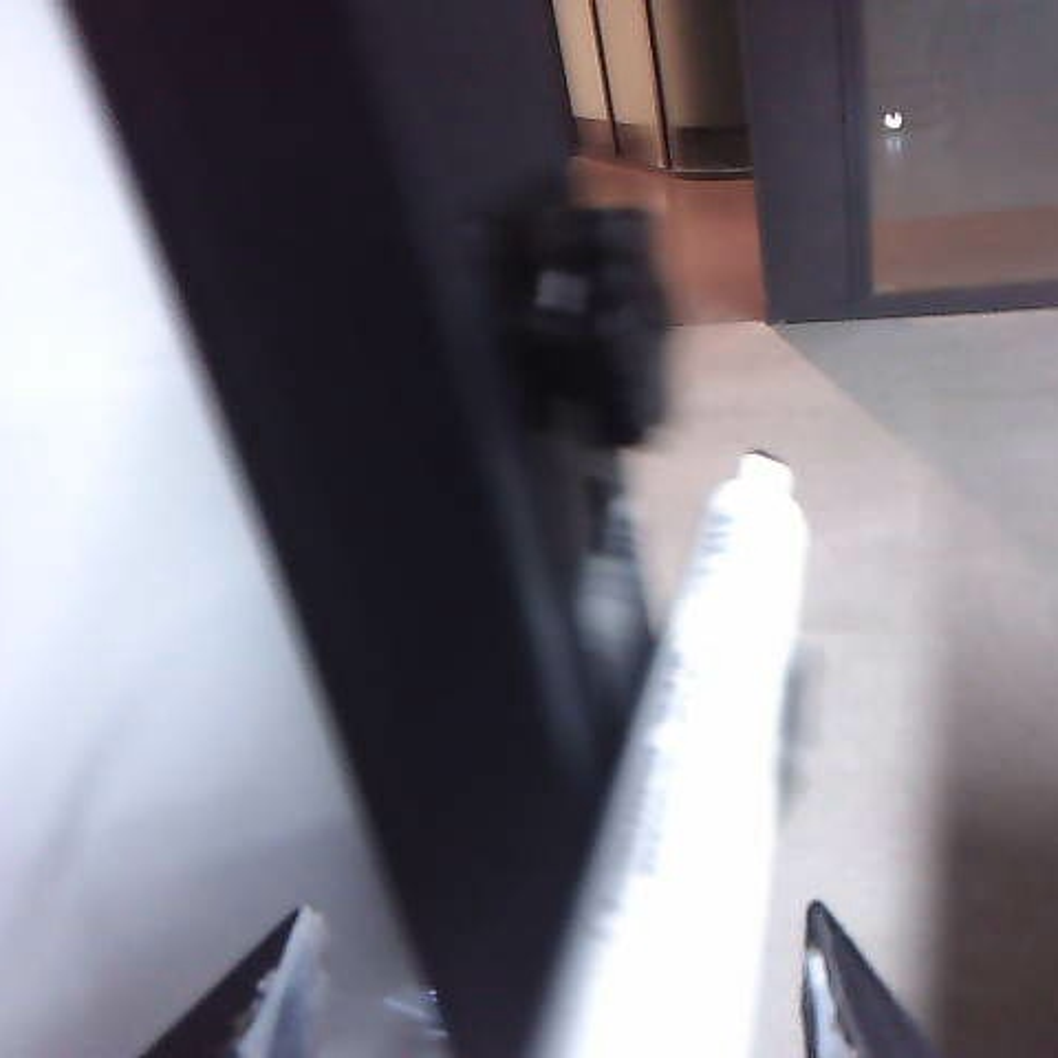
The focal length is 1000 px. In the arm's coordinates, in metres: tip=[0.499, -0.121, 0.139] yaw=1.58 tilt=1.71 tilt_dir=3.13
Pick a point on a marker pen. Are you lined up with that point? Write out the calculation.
Marker pen: pixel (704, 684)
Where the gripper would land if it went straight down: (567, 918)
Error right in the image ≈ 0.014 m
Error up in the image ≈ 0.027 m
Image right, in the arm's axes = (cos(yaw), sin(yaw)) = (cos(1.58), sin(1.58)) = (-0.009, 1.000)
Image up, in the arm's axes = (-sin(yaw), cos(yaw)) = (-1.000, -0.009)
Move = error right · image right + error up · image up = 0.014 · (-0.009, 1.000) + 0.027 · (-1.000, -0.009) = (-0.027, 0.014) m
Goal = tip + move = (0.499, -0.121) + (-0.027, 0.014) = (0.472, -0.107) m
Length of the move = √((-0.027)² + 0.014²) = 0.030 m
Lined up (within 0.02 m)? 0.030 ≥ 0.02, so no
